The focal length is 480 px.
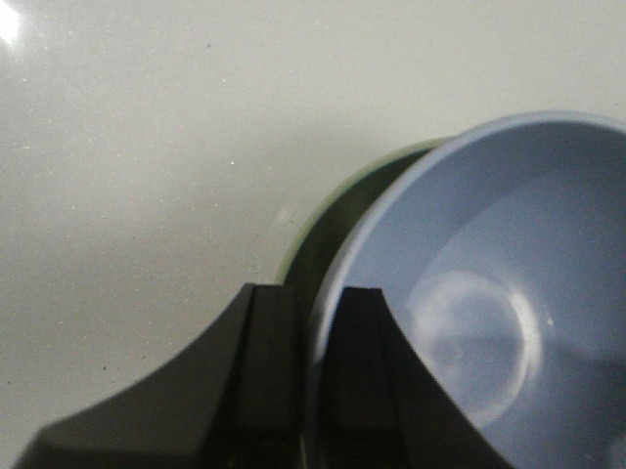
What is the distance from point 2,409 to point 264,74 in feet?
0.569

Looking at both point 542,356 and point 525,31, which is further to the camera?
point 525,31

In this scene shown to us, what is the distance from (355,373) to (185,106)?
0.152 m

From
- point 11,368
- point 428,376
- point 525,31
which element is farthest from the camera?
point 525,31

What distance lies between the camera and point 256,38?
0.675 ft

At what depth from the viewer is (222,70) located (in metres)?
0.204

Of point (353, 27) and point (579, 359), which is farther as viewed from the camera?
point (353, 27)

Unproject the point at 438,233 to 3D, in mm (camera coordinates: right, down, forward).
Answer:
(42, 7, 161)

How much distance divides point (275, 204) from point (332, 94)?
0.054 meters

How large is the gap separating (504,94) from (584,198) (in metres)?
0.083

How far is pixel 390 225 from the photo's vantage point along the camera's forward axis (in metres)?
0.144

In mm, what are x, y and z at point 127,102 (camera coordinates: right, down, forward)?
(-77, -46, 199)

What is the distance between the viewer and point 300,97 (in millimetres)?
208

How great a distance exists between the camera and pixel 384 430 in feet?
0.231

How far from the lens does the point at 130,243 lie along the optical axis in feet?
0.654

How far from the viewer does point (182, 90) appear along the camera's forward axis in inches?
7.94

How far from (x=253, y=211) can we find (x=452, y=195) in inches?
3.54

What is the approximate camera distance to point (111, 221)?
198mm

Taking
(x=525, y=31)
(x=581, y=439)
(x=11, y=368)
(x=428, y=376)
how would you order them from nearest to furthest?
1. (x=428, y=376)
2. (x=581, y=439)
3. (x=11, y=368)
4. (x=525, y=31)

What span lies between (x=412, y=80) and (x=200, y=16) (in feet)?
0.314

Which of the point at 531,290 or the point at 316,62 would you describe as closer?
the point at 531,290

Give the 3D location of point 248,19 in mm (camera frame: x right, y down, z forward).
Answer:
(-28, -83, 205)

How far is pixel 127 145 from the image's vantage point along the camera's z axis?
0.199 meters
